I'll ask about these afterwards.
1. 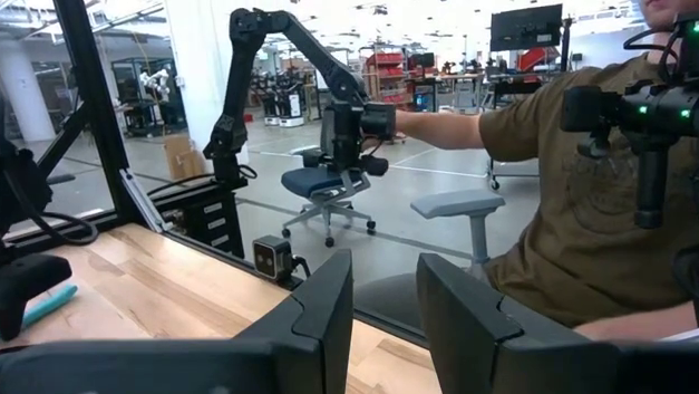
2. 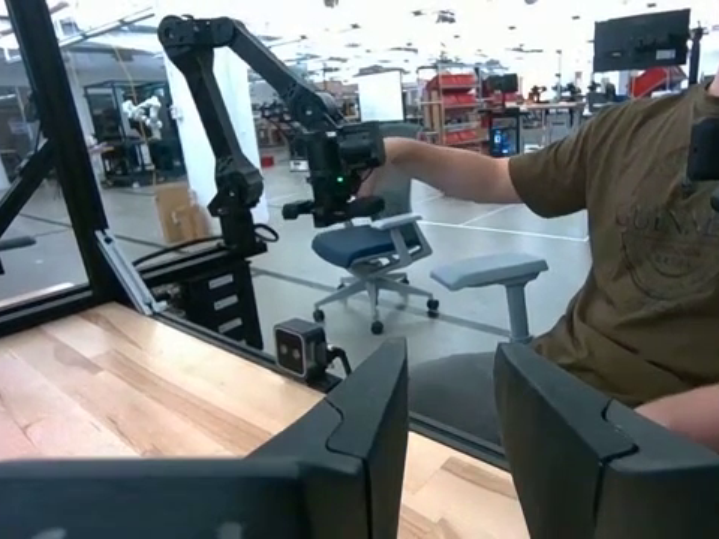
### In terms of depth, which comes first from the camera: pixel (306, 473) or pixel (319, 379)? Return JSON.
{"answer": "pixel (306, 473)"}

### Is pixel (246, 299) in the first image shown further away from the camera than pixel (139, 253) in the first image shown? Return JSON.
{"answer": false}

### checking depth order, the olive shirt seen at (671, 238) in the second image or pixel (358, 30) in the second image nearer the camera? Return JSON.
{"answer": "olive shirt seen at (671, 238) in the second image"}

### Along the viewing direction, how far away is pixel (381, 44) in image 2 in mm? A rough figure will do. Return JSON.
{"answer_mm": 4268}

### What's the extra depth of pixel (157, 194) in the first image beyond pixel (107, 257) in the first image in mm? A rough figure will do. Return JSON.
{"answer_mm": 266}

